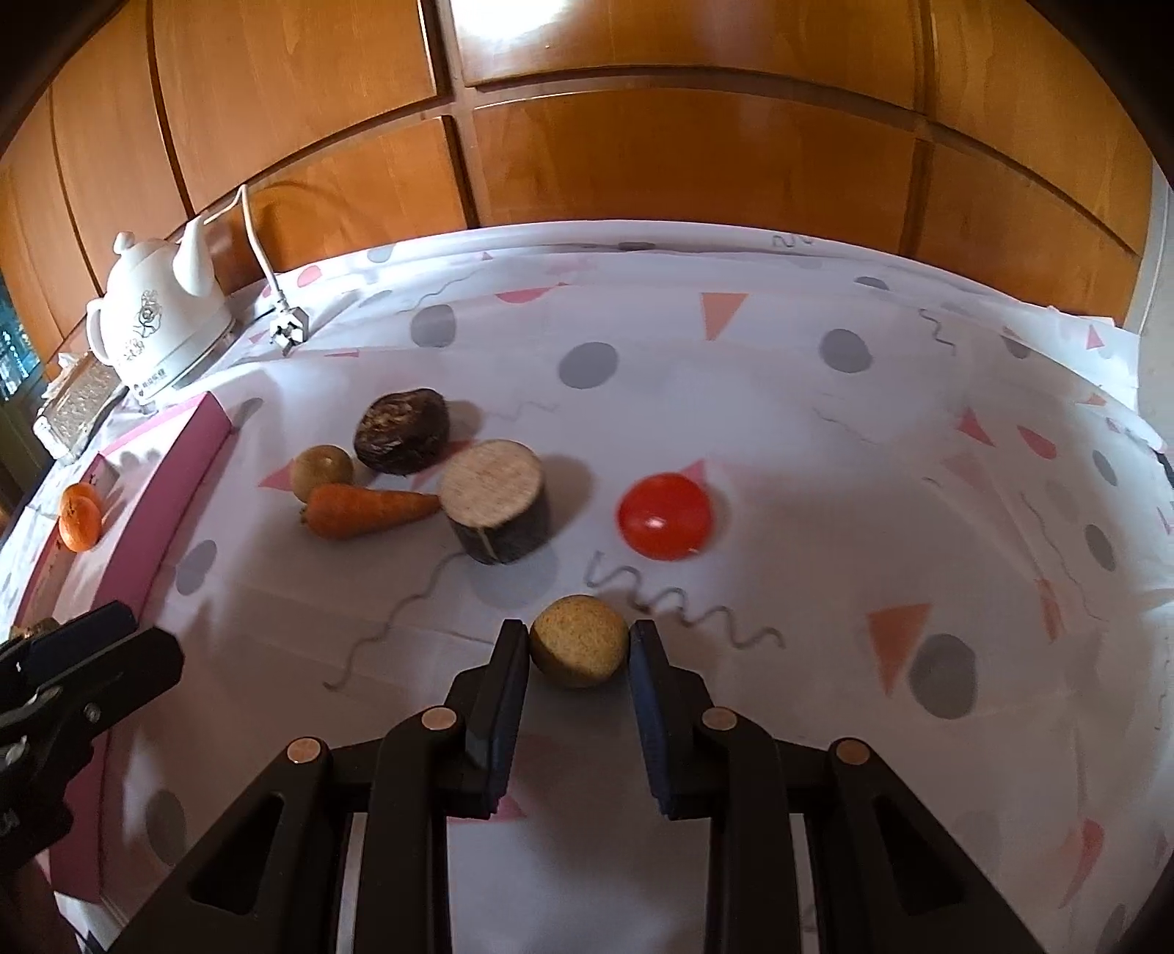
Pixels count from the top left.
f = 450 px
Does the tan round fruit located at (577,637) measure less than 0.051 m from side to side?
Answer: Yes.
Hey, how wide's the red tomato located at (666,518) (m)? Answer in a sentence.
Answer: A grasp on the red tomato located at (666,518) requires a jaw opening of about 0.029 m.
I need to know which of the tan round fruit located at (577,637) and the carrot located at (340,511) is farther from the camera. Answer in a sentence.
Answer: For the tan round fruit located at (577,637) versus the carrot located at (340,511), the deeper object is the carrot.
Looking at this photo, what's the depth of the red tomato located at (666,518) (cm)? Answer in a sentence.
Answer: The red tomato located at (666,518) has a depth from the camera of 13.5 cm.
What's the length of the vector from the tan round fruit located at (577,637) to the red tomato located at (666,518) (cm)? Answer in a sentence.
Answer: The red tomato located at (666,518) lies at a distance from the tan round fruit located at (577,637) of about 4.7 cm.
